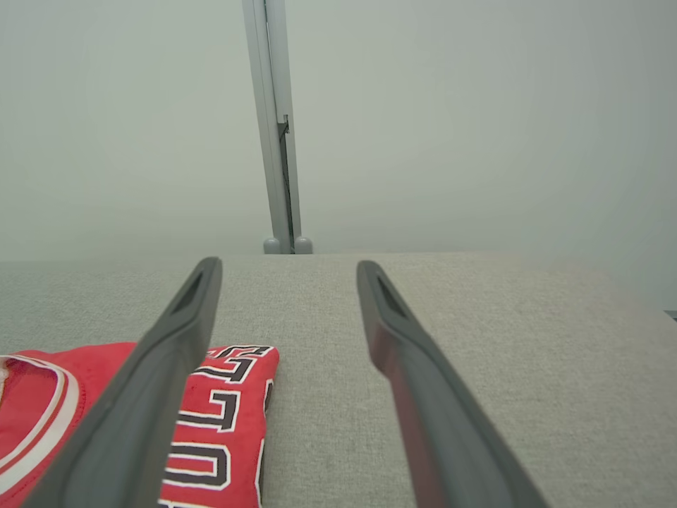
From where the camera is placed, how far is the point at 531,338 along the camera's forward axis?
32.5 centimetres

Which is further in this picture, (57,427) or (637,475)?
(637,475)

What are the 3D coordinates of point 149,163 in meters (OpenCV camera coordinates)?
(-0.392, -0.189, 0.665)

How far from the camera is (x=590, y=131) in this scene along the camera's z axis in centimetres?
63.0

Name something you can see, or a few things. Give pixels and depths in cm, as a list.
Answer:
- jersey (226, 423): 20.5 cm

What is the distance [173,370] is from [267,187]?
654 mm

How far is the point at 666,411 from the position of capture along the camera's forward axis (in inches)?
10.49

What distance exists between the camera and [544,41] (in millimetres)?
562

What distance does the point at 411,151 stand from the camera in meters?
0.655

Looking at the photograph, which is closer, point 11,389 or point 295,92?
point 11,389

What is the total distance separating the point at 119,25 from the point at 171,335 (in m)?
0.714

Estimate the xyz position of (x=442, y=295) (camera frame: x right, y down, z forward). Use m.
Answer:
(0.108, 0.043, 0.379)

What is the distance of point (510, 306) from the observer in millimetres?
365

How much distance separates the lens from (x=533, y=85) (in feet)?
1.950

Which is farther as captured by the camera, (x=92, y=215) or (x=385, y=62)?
(x=92, y=215)

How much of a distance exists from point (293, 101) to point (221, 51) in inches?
5.81

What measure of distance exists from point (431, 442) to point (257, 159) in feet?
2.171

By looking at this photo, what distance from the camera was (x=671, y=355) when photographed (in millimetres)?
315
